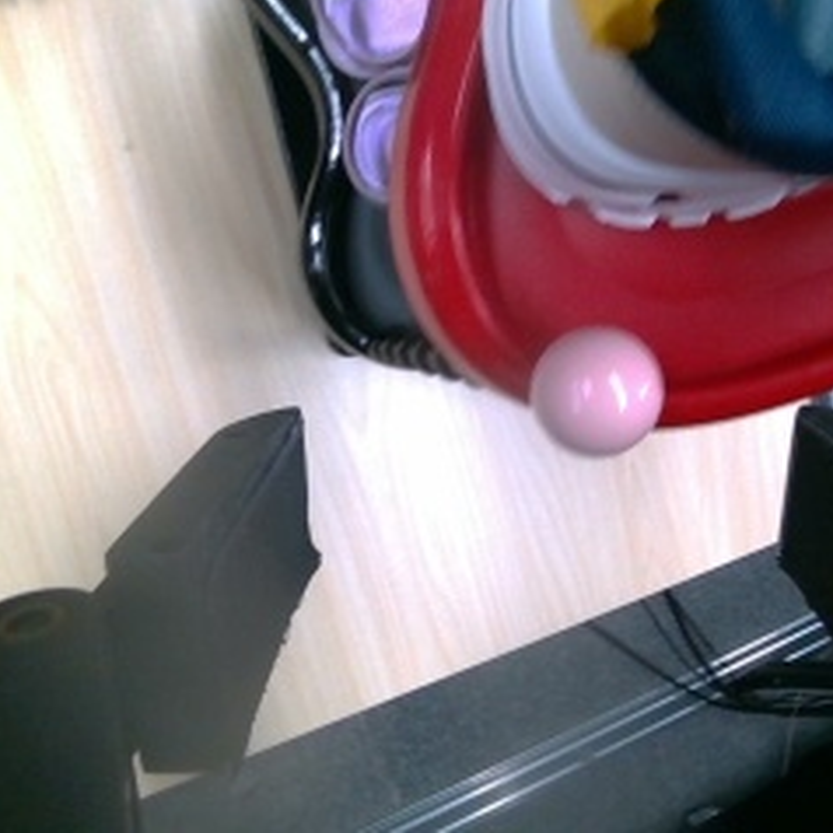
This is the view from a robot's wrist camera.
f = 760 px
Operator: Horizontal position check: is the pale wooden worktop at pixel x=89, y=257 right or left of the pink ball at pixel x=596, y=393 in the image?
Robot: Left.
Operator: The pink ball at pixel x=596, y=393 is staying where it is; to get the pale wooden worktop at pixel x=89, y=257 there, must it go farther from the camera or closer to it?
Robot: Closer.
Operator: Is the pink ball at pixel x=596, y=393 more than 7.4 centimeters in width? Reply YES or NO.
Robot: NO.
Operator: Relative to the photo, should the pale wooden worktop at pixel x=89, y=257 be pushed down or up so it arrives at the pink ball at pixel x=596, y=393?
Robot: Down.
